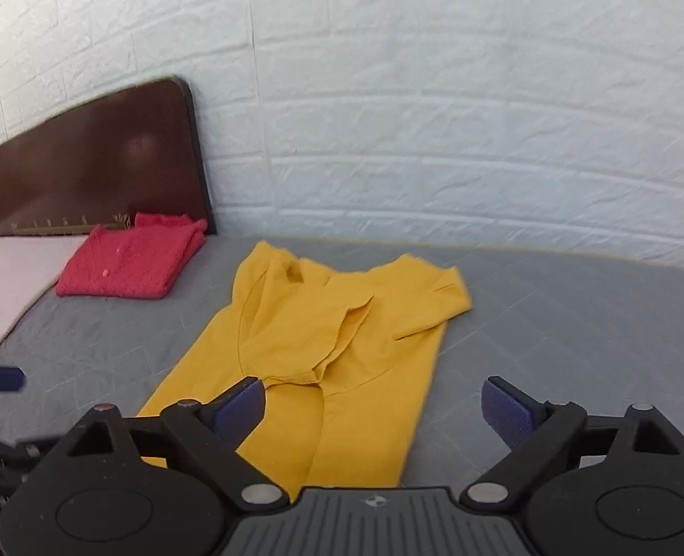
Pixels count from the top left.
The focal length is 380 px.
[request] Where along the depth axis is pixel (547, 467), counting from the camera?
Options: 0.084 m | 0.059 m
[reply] 0.059 m
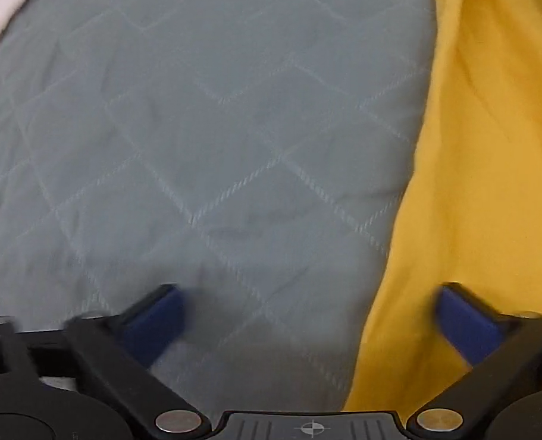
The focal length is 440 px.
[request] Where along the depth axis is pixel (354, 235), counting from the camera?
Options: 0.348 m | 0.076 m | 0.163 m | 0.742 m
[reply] 0.163 m
